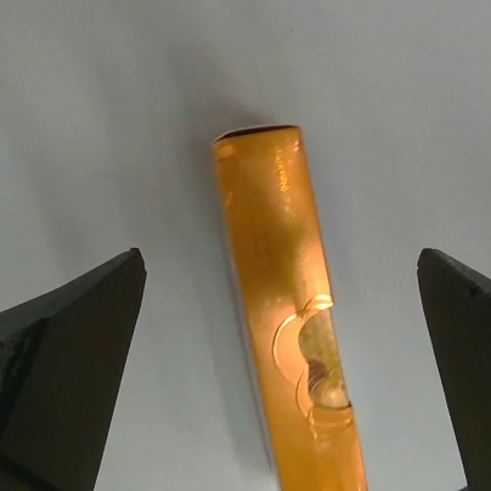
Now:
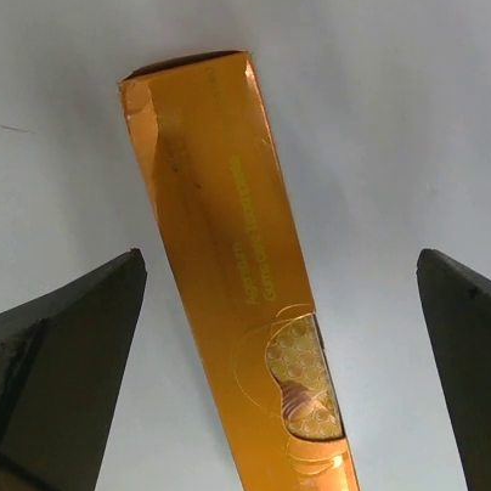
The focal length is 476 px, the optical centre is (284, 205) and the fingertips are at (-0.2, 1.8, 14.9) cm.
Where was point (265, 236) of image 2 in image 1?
[302, 246]
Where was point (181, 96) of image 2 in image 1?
[255, 151]
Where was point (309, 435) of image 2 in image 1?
[326, 405]
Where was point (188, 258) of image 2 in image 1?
[251, 263]
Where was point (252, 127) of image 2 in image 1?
[298, 174]
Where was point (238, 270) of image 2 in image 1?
[282, 271]
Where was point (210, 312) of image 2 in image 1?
[261, 305]
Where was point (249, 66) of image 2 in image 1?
[299, 136]
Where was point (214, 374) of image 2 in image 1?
[258, 356]
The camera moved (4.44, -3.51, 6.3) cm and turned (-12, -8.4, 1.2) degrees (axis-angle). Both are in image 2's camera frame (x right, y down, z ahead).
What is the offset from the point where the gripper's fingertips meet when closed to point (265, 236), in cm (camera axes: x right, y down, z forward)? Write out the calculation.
In image 1: (302, 246)
Lens distortion: small
With the camera's turn undone = (302, 246) rotated by (12, 8.4, -1.2) degrees = (373, 144)
Disparity in x = 373 - 265 = 108 px
Pixels from centre = 373 - 284 = 89 px
Depth = (focal length × move right - pixels from centre × move ahead) / disparity = (476 × 4.44 - 89 × 6.3) / 108 = (2113.44 - 560.7) / 108 = 1552.74 / 108 = 14.4 cm
Right of the camera = (x - centre x) × depth / focal length = (265 - 284) × 14.4 / 476 = -0.6 cm
Down from the camera = (y - centre y) × depth / focal length = (236 - 205) × 14.4 / 476 = 0.9 cm
Offset = (right, down, depth) - fingertips = (-0.6, 0.9, 14.4) - (-0.2, 1.8, 14.9) = (-0.4, -0.9, -0.5) cm
Between the fingers? yes
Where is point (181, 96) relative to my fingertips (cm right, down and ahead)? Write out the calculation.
In image 1: (255, 151)
Lens distortion: small
With the camera's turn undone = (255, 151) rotated by (12, 8.4, -1.2) degrees = (323, 46)
Disparity in x = 323 - 181 = 142 px
Pixels from centre = 323 - 284 = 39 px
Depth = (focal length × move right - pixels from centre × move ahead) / disparity = (476 × 4.44 - 39 × 6.3) / 142 = (2113.44 - 245.7) / 142 = 1867.74 / 142 = 13.2 cm
Right of the camera = (x - centre x) × depth / focal length = (181 - 284) × 13.2 / 476 = -2.9 cm
Down from the camera = (y - centre y) × depth / focal length = (96 - 205) × 13.2 / 476 = -3.0 cm
Offset = (right, down, depth) - fingertips = (-2.9, -3.0, 13.2) - (-0.2, 1.8, 14.9) = (-2.7, -4.8, -1.7) cm
Between the fingers? no
